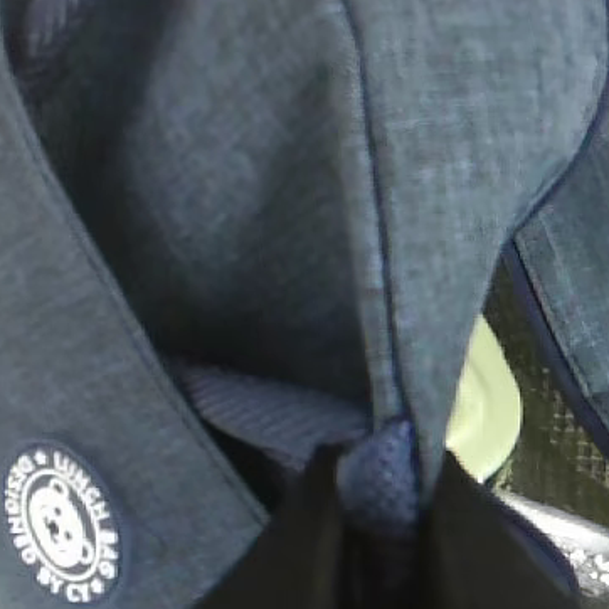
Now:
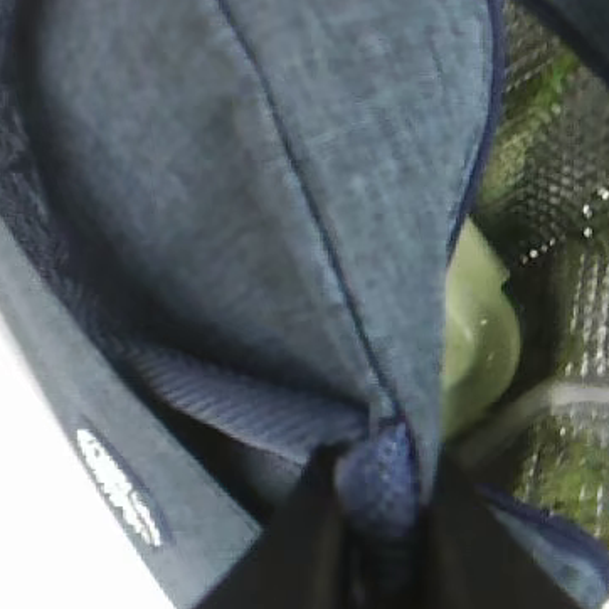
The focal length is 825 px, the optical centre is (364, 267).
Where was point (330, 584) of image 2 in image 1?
on the gripper
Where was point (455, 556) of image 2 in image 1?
on the gripper
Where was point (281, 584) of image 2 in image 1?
on the gripper
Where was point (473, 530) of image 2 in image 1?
on the gripper
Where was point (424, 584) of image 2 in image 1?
on the gripper
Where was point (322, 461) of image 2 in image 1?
on the gripper
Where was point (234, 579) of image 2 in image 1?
on the gripper
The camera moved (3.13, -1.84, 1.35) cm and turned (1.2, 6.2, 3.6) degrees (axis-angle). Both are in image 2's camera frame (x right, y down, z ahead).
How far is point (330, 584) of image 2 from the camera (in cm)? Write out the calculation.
Match in image 1: it moves with the camera, so can't triangulate
Estimated depth ≈ 8.2 cm
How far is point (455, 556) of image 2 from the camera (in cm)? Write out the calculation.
Match in image 1: it moves with the camera, so can't triangulate
Estimated depth ≈ 8.7 cm
